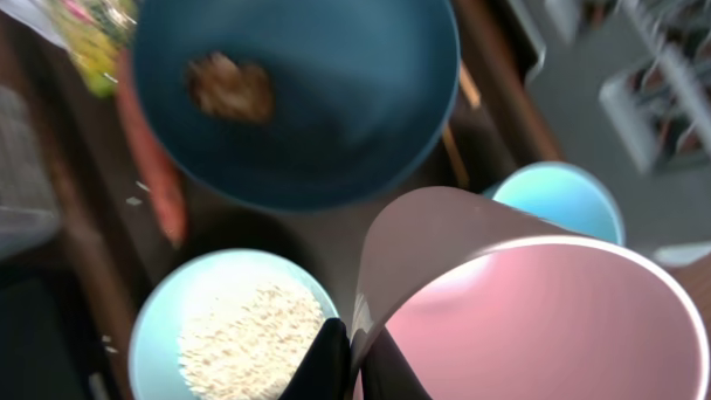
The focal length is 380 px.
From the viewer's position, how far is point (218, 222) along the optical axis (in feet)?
0.862

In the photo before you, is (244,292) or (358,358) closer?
(358,358)

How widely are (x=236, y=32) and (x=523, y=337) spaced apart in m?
0.261

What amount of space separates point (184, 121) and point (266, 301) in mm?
127

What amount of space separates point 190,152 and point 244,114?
1.72 inches

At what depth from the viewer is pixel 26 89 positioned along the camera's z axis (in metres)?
0.259

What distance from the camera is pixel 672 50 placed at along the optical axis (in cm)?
19.7

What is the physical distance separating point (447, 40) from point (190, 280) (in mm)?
218

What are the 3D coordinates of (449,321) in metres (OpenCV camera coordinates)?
(0.037, 0.048, 0.150)

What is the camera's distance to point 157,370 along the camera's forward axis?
0.219m

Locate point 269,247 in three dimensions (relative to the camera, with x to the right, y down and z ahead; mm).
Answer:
(-60, 33, 263)

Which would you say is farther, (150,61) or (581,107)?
(581,107)

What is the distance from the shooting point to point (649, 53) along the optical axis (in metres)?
0.200

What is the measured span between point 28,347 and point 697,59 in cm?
51.4

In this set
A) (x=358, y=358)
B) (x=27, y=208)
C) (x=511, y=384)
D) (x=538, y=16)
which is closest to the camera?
(x=358, y=358)

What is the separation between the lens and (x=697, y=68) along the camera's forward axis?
281 mm

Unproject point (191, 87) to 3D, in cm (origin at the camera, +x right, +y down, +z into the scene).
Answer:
(-10.8, -7.4, 24.9)

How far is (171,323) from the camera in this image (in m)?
0.227

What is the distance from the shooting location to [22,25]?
26.4cm

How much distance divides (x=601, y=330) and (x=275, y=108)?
232mm

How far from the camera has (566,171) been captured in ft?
0.657

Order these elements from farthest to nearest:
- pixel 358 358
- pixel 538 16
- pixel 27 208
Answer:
1. pixel 538 16
2. pixel 27 208
3. pixel 358 358

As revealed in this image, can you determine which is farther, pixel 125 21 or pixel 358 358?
pixel 125 21
